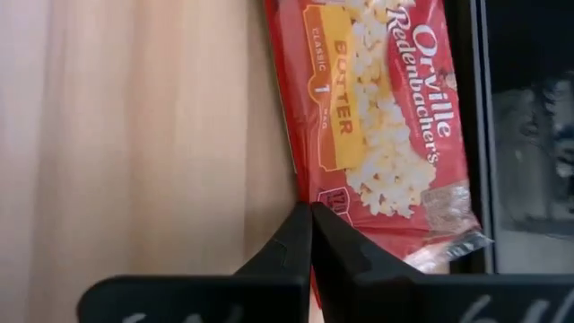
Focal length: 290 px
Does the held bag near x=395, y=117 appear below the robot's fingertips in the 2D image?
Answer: no
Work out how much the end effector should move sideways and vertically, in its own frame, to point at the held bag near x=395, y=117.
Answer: 3.6cm right, 3.1cm up
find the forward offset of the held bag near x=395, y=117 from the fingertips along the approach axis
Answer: 2.5cm
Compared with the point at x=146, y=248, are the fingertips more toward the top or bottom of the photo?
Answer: top
